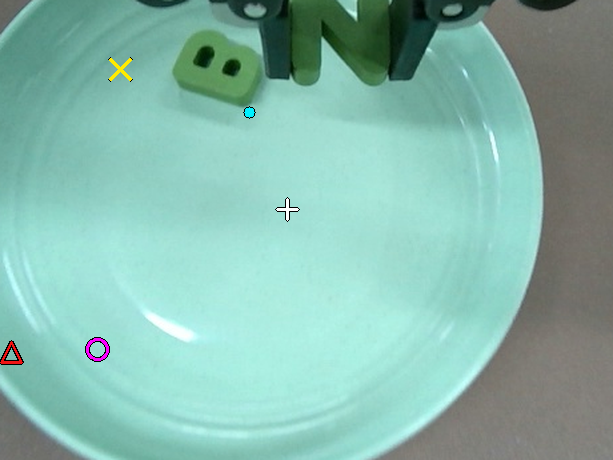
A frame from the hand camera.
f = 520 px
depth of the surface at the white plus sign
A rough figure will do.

around 19 cm

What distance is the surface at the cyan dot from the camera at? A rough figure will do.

around 20 cm

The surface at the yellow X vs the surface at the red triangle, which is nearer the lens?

the surface at the red triangle

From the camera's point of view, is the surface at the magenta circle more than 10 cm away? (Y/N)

Y

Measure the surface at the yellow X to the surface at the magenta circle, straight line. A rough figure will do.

around 11 cm

